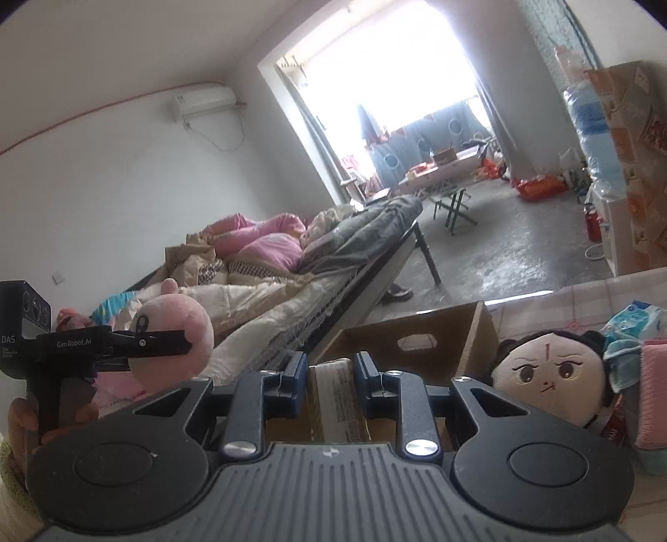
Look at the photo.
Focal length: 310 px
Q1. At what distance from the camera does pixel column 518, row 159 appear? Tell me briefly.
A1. About 2.09 m from the camera.

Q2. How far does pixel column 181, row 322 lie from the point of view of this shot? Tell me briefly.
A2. Around 0.22 m.

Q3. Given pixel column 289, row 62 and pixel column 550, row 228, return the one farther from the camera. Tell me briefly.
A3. Farther: pixel column 289, row 62

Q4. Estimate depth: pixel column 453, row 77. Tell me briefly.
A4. The camera is 2.83 m from pixel column 453, row 77.

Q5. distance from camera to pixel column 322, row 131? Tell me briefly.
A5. Estimated at 3.33 m.

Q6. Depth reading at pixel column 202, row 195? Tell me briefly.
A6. Around 2.80 m.

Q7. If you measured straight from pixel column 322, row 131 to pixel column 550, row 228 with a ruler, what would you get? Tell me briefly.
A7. About 2.72 m.

